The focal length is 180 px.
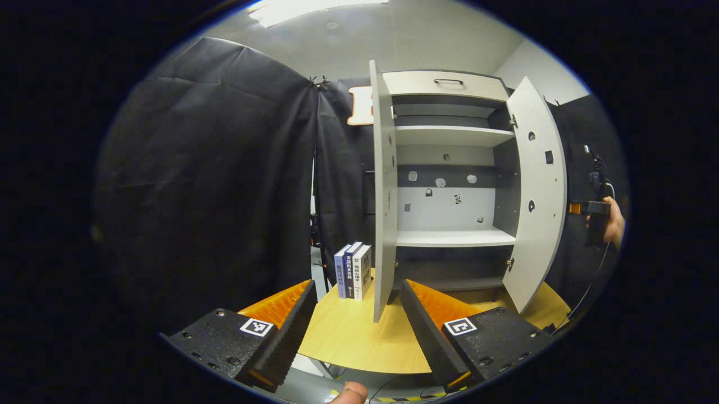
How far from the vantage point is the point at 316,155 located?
933 mm

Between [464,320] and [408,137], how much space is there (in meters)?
0.71

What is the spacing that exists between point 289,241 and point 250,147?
54.2 cm

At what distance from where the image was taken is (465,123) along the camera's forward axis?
663 mm

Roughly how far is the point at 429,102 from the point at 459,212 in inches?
22.19

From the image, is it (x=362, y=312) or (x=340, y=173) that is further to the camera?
(x=340, y=173)

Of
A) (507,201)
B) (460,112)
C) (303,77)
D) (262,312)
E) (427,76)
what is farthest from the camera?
(303,77)

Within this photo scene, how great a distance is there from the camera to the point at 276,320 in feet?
0.26

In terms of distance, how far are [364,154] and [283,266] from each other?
30.80 inches

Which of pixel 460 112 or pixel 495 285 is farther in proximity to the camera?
pixel 460 112

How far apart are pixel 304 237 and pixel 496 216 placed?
0.96m

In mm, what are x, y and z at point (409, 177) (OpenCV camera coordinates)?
(235, -144, 793)

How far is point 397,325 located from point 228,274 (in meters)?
0.65

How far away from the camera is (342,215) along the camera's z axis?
0.97 m

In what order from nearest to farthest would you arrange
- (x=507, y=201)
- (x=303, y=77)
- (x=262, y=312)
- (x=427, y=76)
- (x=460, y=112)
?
1. (x=262, y=312)
2. (x=427, y=76)
3. (x=507, y=201)
4. (x=460, y=112)
5. (x=303, y=77)

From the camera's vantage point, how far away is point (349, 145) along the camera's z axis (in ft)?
3.01

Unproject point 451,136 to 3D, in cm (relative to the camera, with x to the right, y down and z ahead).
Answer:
(35.6, -30.2, 57.9)

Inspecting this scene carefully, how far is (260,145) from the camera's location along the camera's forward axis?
0.60 meters

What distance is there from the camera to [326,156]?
925mm

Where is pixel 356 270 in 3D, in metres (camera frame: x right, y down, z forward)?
(-0.007, 0.300, 0.676)

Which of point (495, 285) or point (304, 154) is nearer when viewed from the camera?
point (495, 285)

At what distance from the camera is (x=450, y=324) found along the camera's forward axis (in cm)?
6.4

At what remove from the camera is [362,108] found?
2.766 ft
